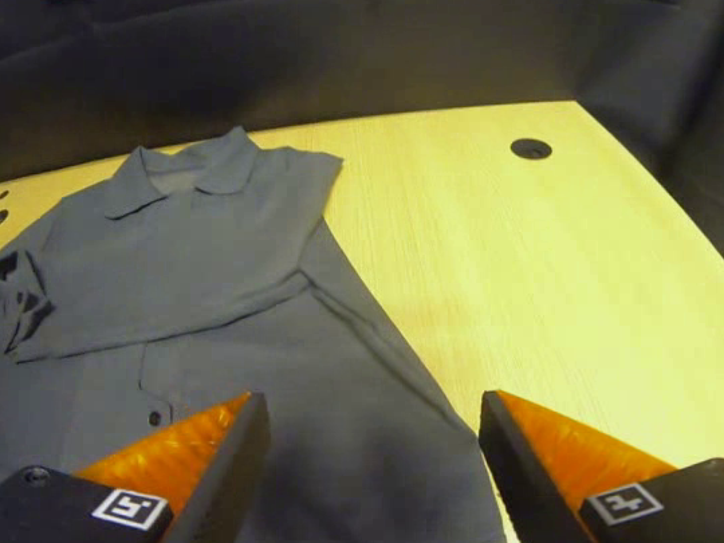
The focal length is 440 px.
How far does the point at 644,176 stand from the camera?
17.26 inches

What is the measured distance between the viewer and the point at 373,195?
18.72 inches

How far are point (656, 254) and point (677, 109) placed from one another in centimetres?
37.3

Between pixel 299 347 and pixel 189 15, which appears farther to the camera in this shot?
pixel 189 15

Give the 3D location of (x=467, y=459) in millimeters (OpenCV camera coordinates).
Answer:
(70, 146, 260)

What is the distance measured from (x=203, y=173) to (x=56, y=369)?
33.5 centimetres

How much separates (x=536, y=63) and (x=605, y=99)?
0.491 feet

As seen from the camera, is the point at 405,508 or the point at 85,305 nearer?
the point at 405,508

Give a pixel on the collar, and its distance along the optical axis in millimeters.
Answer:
(201, 168), 533 millimeters

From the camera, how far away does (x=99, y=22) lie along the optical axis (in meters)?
0.361

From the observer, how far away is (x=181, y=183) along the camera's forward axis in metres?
0.518

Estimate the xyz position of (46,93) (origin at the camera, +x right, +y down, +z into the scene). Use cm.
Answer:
(-46.4, -27.3, 44.6)

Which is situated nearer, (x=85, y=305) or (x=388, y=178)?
(x=85, y=305)

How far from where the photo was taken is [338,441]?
0.908ft

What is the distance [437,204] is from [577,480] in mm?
394

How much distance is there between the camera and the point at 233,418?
0.430 feet

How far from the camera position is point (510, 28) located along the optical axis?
44.2cm

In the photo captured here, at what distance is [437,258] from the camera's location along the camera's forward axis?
0.399 m

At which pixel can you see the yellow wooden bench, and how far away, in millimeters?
(577,262), 369 millimeters
